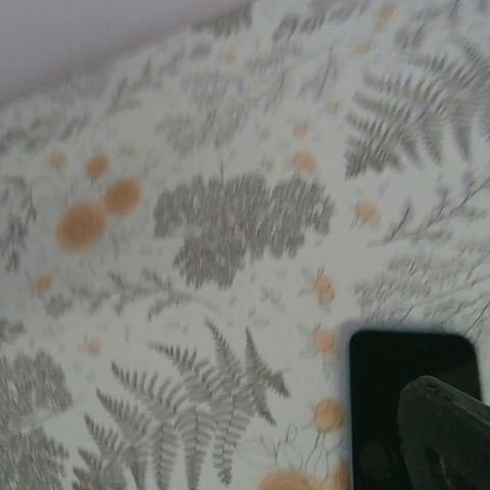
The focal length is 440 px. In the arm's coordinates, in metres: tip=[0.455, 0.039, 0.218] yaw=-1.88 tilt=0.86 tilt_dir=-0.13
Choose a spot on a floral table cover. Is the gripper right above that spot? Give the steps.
Floral table cover: at (328, 165)
Where the gripper would land: (256, 421)
Error right in the picture ≈ 0.065 m
Error up in the picture ≈ 0.172 m
Picture right, in the arm's axes = (cos(yaw), sin(yaw)) = (cos(-1.88), sin(-1.88)) = (-0.304, -0.953)
Picture up, in the arm's axes = (-sin(yaw), cos(yaw)) = (0.953, -0.304)
Move = error right × picture right + error up × picture up = 0.065 × (-0.304, -0.953) + 0.172 × (0.953, -0.304) = (0.144, -0.114) m
New position = tip + move = (0.455, 0.039) + (0.144, -0.114) = (0.599, -0.075) m
Distance to move = √(0.144² + (-0.114)²) = 0.184 m
Lined up (within 0.02 m)? 0.184 ≥ 0.02, so no
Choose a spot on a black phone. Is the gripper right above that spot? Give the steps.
Black phone: at (391, 356)
Where the gripper would land: (256, 421)
Error right in the picture ≈ 0.083 m
Error up in the picture ≈ 0.034 m
Picture right, in the arm's axes = (cos(yaw), sin(yaw)) = (cos(-1.88), sin(-1.88)) = (-0.304, -0.953)
Picture up, in the arm's axes = (-sin(yaw), cos(yaw)) = (0.953, -0.304)
Move = error right × picture right + error up × picture up = 0.083 × (-0.304, -0.953) + 0.034 × (0.953, -0.304) = (0.007, -0.089) m
New position = tip + move = (0.455, 0.039) + (0.007, -0.089) = (0.462, -0.050) m
Distance to move = √(0.007² + (-0.089)²) = 0.089 m
Lined up (within 0.02 m)? 0.089 ≥ 0.02, so no
